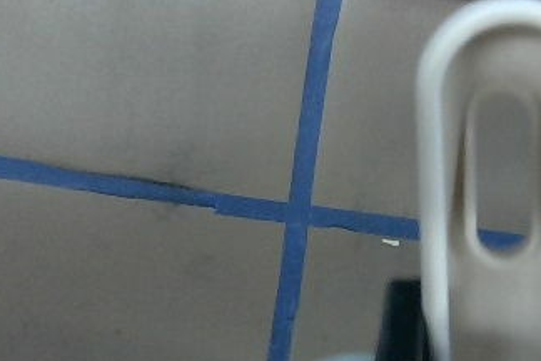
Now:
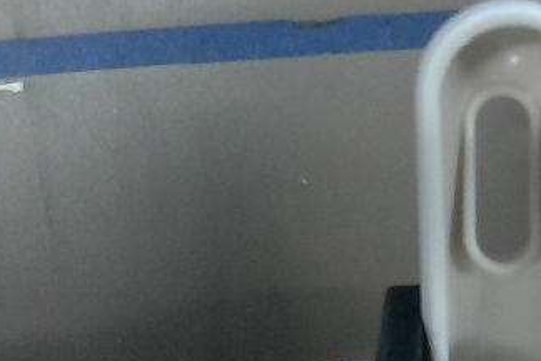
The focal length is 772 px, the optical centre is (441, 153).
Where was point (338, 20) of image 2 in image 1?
out of view
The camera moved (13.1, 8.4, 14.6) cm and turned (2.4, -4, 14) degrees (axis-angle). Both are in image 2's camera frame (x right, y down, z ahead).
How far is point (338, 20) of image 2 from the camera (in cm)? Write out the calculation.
Same point in image 1: out of view, so can't triangulate
Depth by eye ≈ 20.8 cm
